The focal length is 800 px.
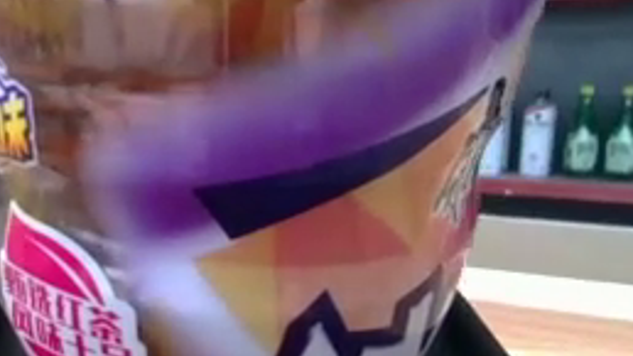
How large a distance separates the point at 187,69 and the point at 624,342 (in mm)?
569

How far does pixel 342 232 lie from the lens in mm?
67

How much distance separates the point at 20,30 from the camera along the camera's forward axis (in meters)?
0.058

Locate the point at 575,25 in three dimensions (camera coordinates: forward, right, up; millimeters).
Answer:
(2174, 606, 361)

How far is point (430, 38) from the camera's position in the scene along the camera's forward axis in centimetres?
6.2

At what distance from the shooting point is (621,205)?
203.6 centimetres

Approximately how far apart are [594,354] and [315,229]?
0.560 meters

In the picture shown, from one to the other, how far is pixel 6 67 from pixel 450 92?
0.034 m

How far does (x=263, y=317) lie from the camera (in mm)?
69

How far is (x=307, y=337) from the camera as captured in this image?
7.2 centimetres

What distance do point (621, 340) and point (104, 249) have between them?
561mm

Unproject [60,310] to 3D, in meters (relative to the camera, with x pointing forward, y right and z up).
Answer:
(0.070, -0.024, -0.012)

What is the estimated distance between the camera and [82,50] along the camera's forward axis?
0.057 metres

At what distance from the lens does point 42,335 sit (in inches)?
2.89

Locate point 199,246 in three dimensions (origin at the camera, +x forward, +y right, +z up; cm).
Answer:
(6.5, -1.0, -0.6)

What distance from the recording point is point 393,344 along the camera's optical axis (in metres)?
0.079
